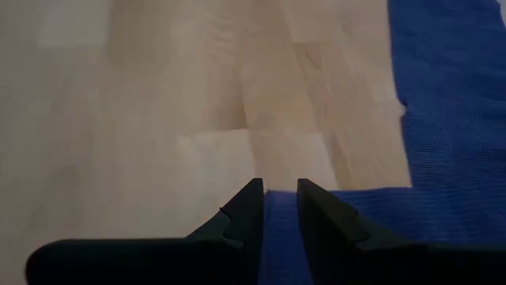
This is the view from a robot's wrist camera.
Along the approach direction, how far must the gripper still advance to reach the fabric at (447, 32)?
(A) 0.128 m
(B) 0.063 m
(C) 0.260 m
(A) 0.128 m

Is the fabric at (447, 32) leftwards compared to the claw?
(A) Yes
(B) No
(B) No

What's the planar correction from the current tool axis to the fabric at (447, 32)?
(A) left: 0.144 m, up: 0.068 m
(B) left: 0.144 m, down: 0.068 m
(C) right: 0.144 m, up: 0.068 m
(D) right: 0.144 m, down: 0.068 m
(C) right: 0.144 m, up: 0.068 m

